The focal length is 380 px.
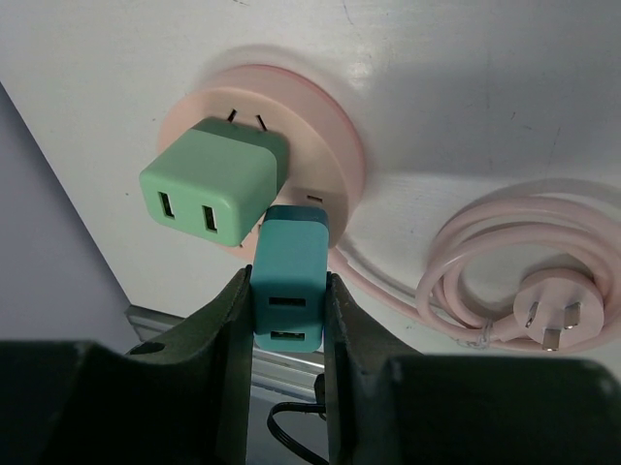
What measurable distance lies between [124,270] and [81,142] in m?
0.126

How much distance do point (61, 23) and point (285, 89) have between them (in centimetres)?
13.3

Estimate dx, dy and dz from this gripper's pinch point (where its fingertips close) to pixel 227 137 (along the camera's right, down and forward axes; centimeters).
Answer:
(-2.7, -5.7, 0.3)

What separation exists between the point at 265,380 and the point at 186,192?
0.274 m

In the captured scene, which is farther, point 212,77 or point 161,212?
point 212,77

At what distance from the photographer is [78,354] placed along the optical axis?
36 millimetres

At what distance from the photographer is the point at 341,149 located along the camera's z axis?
16.3cm

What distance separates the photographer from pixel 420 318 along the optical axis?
22.4 cm

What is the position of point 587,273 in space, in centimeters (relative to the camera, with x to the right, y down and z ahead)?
(13.3, 1.8, 17.9)

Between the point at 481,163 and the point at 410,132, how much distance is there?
3.4 cm

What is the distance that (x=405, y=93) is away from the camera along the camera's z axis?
0.522 feet

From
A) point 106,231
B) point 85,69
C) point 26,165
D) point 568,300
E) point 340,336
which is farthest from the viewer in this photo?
point 106,231

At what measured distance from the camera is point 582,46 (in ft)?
0.425

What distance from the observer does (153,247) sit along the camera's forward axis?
29.3 cm

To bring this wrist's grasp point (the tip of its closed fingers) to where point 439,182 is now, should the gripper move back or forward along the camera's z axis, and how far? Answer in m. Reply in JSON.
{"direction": "forward", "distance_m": 0.030}

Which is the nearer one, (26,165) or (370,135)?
(370,135)

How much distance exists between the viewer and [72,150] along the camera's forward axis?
253 millimetres

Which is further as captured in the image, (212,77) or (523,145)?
(212,77)

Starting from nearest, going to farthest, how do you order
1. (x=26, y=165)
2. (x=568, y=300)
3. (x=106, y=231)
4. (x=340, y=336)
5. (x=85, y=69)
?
(x=340, y=336) < (x=568, y=300) < (x=85, y=69) < (x=26, y=165) < (x=106, y=231)

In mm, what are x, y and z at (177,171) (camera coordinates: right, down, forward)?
(-47, -22, 135)

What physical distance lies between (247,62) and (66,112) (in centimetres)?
13.6

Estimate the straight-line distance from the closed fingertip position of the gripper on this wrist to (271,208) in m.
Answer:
0.030

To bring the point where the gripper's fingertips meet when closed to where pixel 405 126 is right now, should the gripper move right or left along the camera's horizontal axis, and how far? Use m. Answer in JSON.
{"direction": "right", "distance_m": 0.049}

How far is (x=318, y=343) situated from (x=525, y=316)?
11.5 centimetres

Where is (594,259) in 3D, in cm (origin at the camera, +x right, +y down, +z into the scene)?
(12.8, 1.1, 16.8)

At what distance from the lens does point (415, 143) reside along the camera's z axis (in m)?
0.171

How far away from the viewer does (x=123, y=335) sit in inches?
15.06
